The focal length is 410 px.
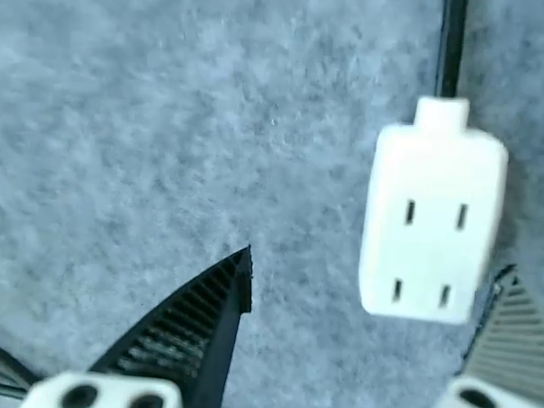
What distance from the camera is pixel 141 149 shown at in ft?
0.408

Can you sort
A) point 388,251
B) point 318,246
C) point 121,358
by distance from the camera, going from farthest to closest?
1. point 318,246
2. point 388,251
3. point 121,358

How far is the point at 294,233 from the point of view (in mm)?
128

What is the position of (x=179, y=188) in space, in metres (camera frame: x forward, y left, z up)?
(0.127, 0.029, 0.005)

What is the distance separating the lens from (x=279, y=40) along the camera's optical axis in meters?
0.107

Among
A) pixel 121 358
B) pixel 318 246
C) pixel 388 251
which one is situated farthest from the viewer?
pixel 318 246

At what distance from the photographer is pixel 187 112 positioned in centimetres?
11.8

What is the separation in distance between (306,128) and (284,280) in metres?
0.051

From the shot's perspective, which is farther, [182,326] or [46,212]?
[46,212]

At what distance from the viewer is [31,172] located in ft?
0.436

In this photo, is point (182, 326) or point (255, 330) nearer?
point (182, 326)

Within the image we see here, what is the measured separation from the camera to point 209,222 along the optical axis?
0.131 meters

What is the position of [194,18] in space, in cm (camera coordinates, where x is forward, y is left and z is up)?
(10.8, 2.0, 4.9)

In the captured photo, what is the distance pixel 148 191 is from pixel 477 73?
0.099 metres

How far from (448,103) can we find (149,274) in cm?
10.7

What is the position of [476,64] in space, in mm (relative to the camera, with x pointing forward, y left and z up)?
(102, -51, 35)

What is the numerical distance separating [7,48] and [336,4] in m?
0.094

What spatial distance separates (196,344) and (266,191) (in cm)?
5.1

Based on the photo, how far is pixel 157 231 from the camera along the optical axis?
0.134m

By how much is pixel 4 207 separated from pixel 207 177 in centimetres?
7.4

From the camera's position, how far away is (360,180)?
118 mm

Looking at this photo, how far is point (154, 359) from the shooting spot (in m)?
0.085
